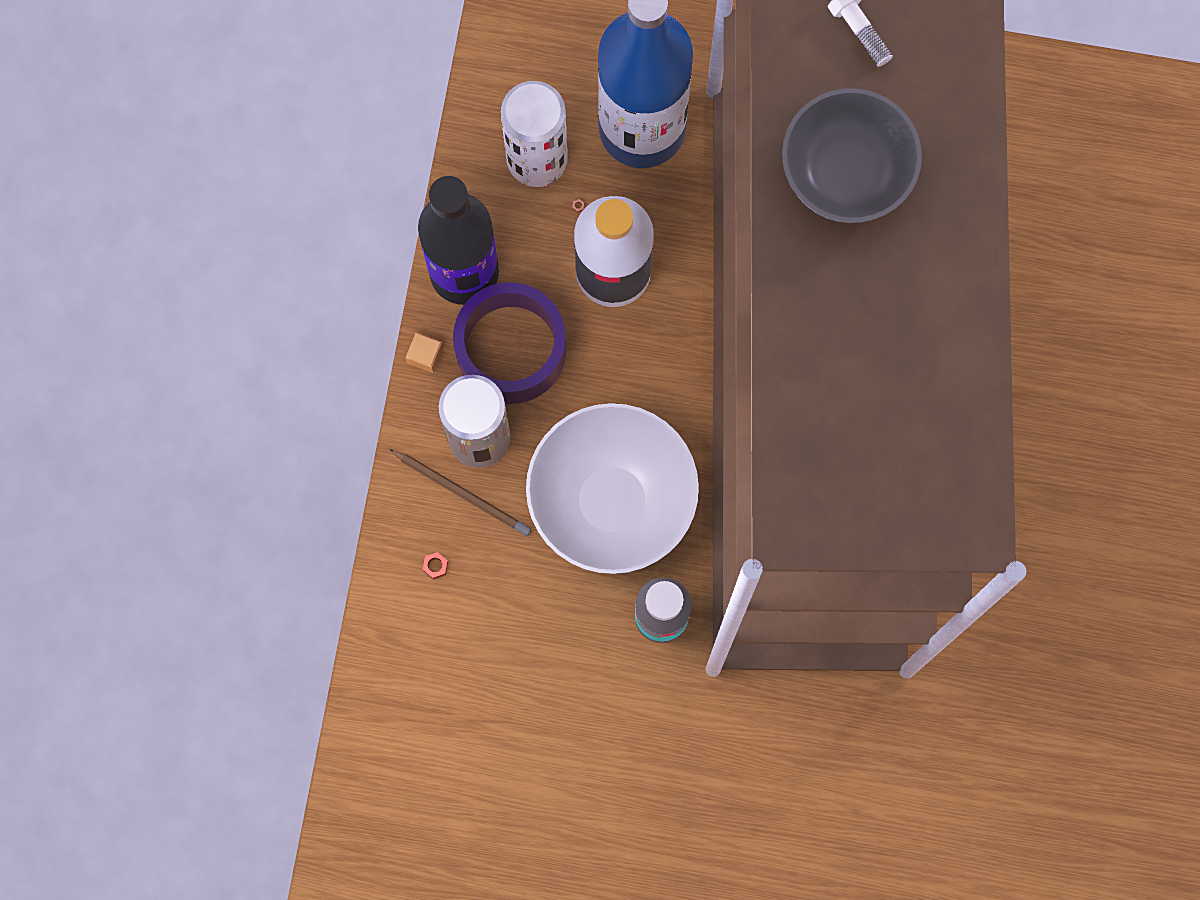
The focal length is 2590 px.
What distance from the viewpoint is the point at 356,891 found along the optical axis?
2134mm

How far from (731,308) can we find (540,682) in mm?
371

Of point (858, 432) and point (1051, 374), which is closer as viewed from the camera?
point (858, 432)

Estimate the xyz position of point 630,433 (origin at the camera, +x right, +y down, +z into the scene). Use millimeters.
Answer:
(26, -14, 2182)

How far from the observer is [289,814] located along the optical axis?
3.073 m

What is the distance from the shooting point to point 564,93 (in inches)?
89.10

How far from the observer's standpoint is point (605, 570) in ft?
6.963

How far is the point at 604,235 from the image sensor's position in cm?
207.6

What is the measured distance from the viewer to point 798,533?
159.7 centimetres

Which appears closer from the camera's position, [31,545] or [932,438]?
[932,438]

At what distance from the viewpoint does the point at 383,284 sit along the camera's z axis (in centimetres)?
319.5

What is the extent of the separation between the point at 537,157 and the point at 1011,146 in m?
0.421

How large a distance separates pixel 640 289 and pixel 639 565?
0.245 metres

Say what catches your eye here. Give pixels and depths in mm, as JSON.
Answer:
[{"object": "pencil", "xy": [462, 493], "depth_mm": 2189}, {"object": "bottle", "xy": [662, 610], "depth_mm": 2070}]

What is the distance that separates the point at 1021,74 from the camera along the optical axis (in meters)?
2.266

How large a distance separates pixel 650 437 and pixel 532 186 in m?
0.248

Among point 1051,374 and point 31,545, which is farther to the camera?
point 31,545

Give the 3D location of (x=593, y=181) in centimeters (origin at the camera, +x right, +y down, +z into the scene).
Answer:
(-0.6, -23.3, 224.8)
